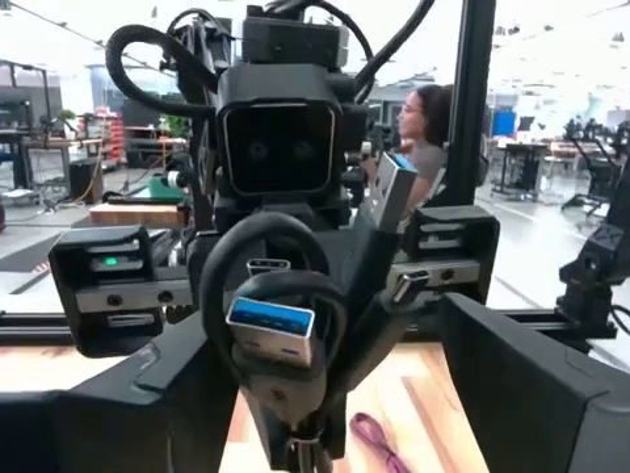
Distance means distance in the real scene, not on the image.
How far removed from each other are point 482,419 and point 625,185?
67.0 centimetres

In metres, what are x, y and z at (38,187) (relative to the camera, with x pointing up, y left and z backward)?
(0.569, 3.202, -4.891)

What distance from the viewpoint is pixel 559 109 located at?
502.4 cm

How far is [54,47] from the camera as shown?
4779 millimetres

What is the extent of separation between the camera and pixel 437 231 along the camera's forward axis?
0.178 meters

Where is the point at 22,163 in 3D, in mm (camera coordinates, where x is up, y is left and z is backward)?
(827, 3318, -4793)

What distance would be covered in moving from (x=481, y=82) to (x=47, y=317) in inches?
28.20

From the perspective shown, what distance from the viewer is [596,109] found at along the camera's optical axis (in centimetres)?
491.2

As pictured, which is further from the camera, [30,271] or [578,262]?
[30,271]

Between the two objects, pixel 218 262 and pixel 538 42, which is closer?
pixel 218 262

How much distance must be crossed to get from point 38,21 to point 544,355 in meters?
6.033

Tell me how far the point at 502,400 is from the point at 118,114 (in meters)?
5.790

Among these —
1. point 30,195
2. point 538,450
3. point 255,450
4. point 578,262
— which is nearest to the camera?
point 538,450

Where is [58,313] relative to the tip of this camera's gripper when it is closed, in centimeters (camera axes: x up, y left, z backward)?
(-10.1, 41.3, -55.3)

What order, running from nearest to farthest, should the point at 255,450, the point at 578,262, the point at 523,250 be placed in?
the point at 255,450 → the point at 578,262 → the point at 523,250

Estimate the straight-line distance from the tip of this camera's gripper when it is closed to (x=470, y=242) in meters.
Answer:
0.084

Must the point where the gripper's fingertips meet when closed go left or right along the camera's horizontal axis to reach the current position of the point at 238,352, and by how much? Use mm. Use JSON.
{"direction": "left", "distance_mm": 26}

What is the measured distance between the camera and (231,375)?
0.088m

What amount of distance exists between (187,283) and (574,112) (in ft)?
19.518

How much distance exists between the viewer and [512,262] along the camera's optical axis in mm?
3578

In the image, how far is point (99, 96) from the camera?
5050 mm

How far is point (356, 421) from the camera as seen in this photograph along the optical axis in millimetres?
463

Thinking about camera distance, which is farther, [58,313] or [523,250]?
[523,250]

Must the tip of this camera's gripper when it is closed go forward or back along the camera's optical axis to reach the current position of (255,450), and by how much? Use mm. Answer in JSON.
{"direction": "forward", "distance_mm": 313}

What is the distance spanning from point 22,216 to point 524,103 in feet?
19.417

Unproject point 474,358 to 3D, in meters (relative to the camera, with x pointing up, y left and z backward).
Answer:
(-0.025, -0.033, -0.087)

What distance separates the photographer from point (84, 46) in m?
4.869
